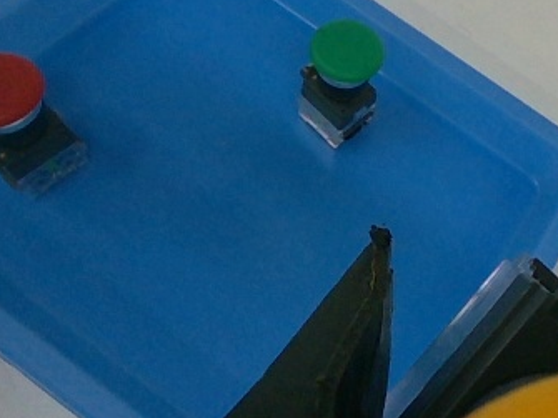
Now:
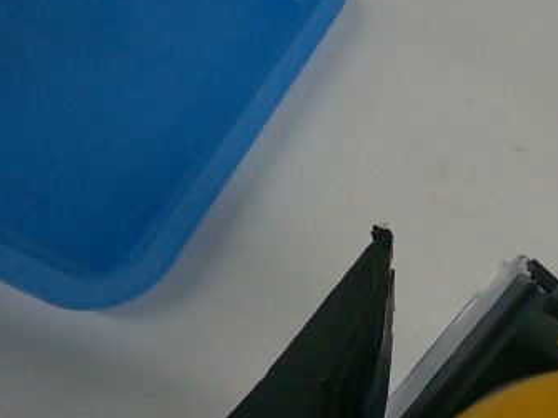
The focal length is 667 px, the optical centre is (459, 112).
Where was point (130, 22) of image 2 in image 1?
[368, 204]
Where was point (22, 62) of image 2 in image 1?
[265, 250]
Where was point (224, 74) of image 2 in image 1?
[456, 270]
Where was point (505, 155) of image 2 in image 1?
out of view
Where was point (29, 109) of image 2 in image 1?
[269, 306]
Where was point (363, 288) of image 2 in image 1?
on the gripper
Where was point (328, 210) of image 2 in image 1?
out of view
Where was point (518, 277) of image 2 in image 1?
on the gripper
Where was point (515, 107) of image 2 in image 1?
out of view
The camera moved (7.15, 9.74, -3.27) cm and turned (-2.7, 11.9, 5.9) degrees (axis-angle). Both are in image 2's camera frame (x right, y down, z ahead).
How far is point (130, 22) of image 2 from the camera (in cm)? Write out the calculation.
Match in image 1: (368, 204)
Lens distortion: small
With the camera's turn undone = (368, 204) rotated by (2.7, -11.9, -5.9) degrees = (231, 193)
Disparity in y = 193 - 22 = 171 px
Pixels from centre = 193 - 112 = 81 px
Depth = (focal length * move down - pixels from centre * move ahead) / disparity = (667 * 9.74 - 81 * (-3.27)) / 171 = (6496.58 - (-264.87)) / 171 = 6761.45 / 171 = 39.5 cm
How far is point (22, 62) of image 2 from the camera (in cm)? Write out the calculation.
Match in image 1: (265, 250)
Lens distortion: small
With the camera's turn undone = (265, 250) rotated by (2.7, -11.9, -5.9) degrees = (121, 256)
Disparity in y = 256 - 62 = 194 px
Pixels from centre = 256 - 112 = 144 px
Depth = (focal length * move down - pixels from centre * move ahead) / disparity = (667 * 9.74 - 144 * (-3.27)) / 194 = (6496.58 - (-470.88)) / 194 = 6967.46 / 194 = 35.9 cm
